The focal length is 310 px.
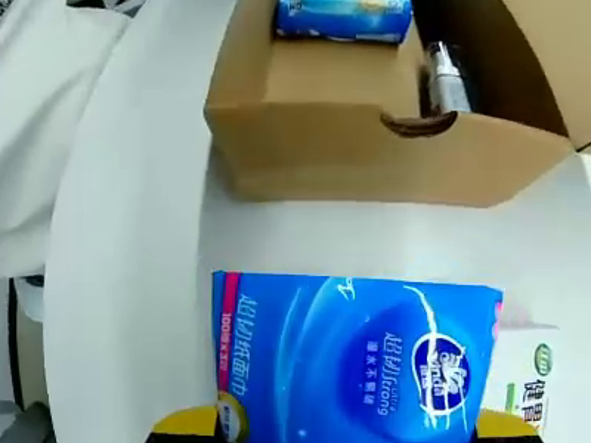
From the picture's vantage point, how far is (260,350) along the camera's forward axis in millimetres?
77

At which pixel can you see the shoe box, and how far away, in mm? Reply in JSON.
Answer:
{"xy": [383, 146], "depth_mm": 121}

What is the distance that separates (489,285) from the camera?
0.167 metres

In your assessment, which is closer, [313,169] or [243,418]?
[243,418]

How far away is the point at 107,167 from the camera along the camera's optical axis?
8.32 inches

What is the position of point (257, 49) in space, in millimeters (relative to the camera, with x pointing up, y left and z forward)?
(111, 27, 177)

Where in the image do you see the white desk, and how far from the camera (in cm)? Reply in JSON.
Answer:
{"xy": [147, 146], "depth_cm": 21.3}

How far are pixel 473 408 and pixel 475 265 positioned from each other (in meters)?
0.126

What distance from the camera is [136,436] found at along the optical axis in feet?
0.490

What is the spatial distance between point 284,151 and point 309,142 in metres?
0.012

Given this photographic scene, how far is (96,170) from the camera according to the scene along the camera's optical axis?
21.2 cm

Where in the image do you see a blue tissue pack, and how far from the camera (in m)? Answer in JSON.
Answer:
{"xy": [353, 427], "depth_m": 0.064}

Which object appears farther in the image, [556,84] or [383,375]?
[556,84]

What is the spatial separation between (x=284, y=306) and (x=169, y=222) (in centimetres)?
14.0

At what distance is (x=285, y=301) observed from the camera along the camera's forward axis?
7.9 centimetres

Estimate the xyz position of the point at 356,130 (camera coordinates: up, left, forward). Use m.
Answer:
(0.035, -0.022, 0.112)

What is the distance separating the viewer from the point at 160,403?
15.6cm

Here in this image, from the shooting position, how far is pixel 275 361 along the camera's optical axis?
7.5 centimetres

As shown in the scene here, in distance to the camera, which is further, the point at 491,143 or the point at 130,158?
the point at 130,158

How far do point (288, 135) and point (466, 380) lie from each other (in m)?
0.103
